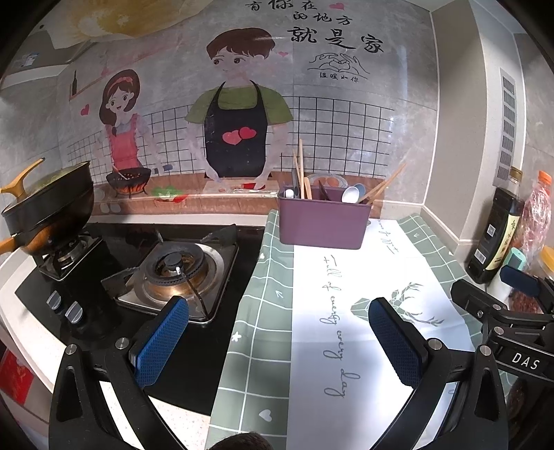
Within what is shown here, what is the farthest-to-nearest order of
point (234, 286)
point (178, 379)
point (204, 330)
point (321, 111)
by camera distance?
1. point (321, 111)
2. point (234, 286)
3. point (204, 330)
4. point (178, 379)

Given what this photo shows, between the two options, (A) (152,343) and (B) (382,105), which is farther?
(B) (382,105)

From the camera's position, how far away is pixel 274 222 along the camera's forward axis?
51.4cm

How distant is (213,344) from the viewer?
9.62 inches

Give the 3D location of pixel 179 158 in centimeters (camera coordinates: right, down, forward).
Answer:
(-27.1, -20.9, 51.8)

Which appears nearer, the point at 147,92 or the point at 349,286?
the point at 349,286

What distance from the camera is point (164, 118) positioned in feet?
1.504

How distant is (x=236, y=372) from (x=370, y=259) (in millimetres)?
329

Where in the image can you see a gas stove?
[176,268]

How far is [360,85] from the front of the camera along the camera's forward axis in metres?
0.391

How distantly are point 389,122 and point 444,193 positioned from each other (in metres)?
0.230

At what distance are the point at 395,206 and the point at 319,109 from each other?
0.332 meters

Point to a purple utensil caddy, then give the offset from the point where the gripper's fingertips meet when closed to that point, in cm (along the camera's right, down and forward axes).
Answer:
(322,223), offset (8.8, -5.5, 28.5)

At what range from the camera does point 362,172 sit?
0.507 meters

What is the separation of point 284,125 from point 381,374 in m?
0.519

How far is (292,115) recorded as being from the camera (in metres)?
0.449

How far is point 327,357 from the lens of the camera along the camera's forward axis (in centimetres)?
22.9

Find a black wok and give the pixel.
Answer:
[45, 207]

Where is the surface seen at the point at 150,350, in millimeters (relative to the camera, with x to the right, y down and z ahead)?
(-51, 47, 64)

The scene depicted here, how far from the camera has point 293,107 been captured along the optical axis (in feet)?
1.438
